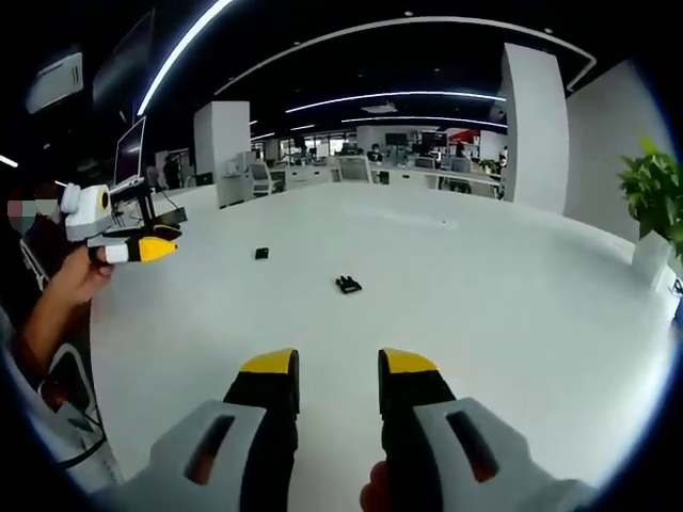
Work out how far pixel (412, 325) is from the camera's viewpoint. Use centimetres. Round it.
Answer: It's about 18 centimetres away.
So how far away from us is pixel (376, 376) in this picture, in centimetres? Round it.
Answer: 14 centimetres or so.
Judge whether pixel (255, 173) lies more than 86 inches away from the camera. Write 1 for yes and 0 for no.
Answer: 1
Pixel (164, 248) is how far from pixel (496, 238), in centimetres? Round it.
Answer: The distance is about 54 centimetres.
